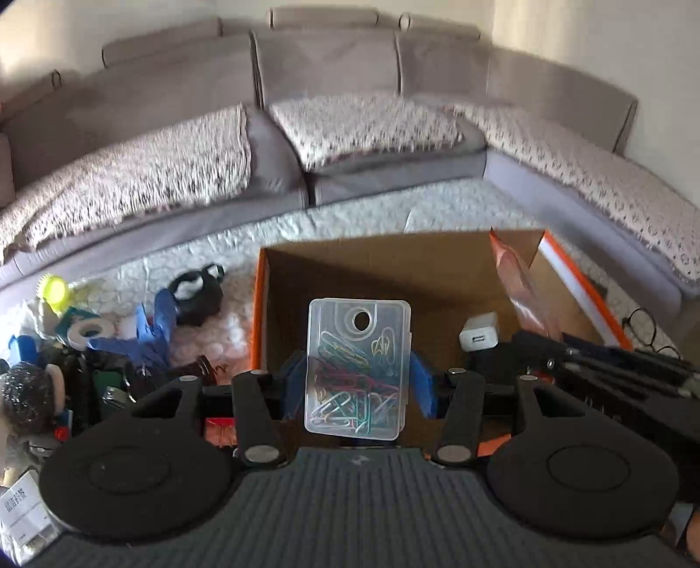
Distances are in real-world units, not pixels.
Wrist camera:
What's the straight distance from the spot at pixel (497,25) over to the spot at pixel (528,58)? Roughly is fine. approx. 32 cm
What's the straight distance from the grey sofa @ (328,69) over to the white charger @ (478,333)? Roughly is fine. approx. 125 cm
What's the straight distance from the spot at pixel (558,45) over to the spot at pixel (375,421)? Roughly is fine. approx. 176 cm
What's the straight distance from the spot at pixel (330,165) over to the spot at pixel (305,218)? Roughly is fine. approx. 40 cm
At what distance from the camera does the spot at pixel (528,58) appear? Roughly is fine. approx. 115 cm
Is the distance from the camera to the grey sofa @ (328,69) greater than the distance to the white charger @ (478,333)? yes
